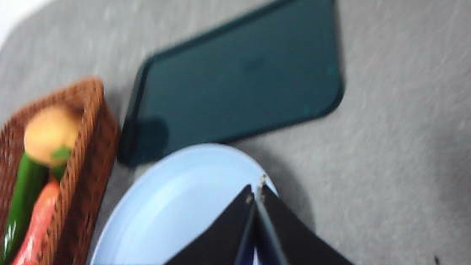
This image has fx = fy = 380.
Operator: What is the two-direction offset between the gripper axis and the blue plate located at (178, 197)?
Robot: left by 7.2 cm, then down by 12.1 cm
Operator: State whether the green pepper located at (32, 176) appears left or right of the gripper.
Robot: left
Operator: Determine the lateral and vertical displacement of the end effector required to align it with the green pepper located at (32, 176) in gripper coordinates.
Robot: left by 26.6 cm, then down by 15.5 cm
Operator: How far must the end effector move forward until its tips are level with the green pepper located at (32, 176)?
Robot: 29.8 cm
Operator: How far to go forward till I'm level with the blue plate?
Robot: 19.8 cm
